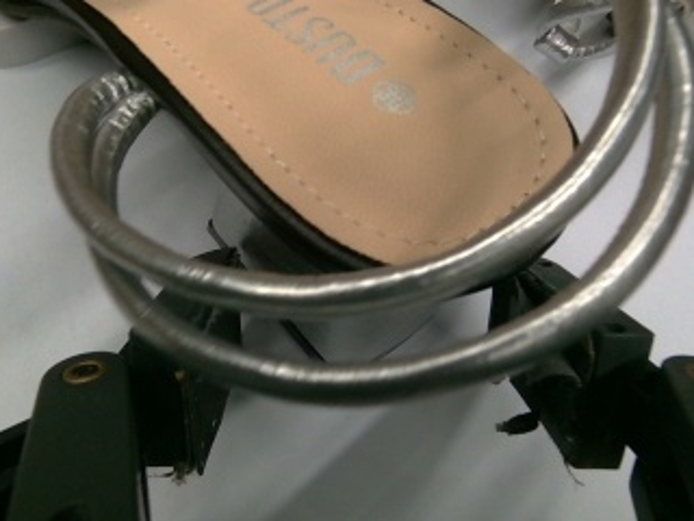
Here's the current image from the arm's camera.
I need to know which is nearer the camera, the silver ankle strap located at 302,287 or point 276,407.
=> silver ankle strap located at 302,287
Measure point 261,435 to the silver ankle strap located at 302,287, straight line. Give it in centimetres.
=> 7.0
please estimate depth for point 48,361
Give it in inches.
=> 4.0
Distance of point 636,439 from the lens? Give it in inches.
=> 2.6
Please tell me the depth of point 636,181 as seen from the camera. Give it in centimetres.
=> 13.9
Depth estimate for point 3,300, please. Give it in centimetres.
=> 10.6
